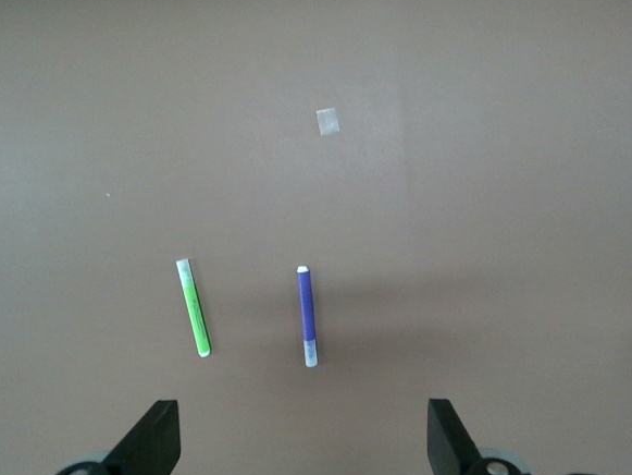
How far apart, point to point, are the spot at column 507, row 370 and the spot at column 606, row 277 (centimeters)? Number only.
16.9
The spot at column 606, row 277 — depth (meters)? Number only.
0.507
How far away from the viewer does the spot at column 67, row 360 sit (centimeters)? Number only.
59.4
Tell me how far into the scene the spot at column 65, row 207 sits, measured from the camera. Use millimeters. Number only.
571
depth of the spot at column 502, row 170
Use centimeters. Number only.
50.9
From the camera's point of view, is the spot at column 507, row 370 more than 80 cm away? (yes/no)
No.
